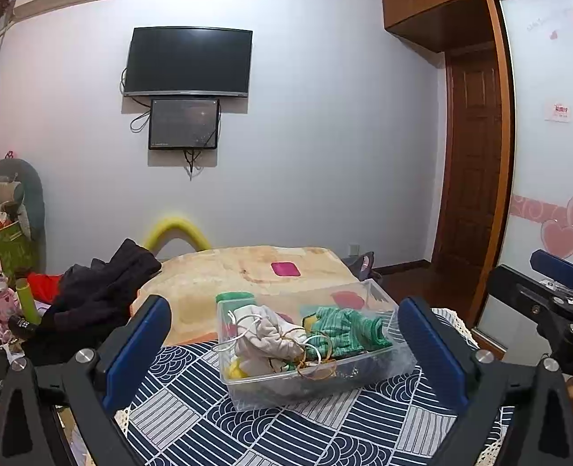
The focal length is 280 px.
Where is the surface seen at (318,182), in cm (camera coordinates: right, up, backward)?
(21.1, 33.2, -180.2)

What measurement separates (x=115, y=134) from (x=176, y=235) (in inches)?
27.98

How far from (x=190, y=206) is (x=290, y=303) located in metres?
1.30

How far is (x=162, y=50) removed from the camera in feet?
3.87

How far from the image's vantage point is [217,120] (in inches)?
55.70

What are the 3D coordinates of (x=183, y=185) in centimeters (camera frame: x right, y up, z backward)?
(-60.3, 27.5, -151.0)

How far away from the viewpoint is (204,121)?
1382mm

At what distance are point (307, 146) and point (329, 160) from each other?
188 mm

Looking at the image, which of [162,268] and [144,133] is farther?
[144,133]

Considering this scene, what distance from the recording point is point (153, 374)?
32.4 centimetres

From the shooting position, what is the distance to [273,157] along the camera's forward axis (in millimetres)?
1651

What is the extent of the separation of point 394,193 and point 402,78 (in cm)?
95.1

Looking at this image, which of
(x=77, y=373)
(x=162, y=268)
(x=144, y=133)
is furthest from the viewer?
(x=144, y=133)

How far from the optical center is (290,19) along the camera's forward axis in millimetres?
1414

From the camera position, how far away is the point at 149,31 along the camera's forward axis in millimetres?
1110

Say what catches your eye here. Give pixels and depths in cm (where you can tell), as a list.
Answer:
- wardrobe [563,131]
- beige blanket [249,271]: 87.8 cm
- cream drawstring pouch [267,333]: 27.9 cm
- clear plastic bin [393,363]
- blue-and-white patterned cloth [285,446]: 24.5 cm

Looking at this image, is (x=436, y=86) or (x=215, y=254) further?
(x=436, y=86)

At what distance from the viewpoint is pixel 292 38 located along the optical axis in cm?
145.9
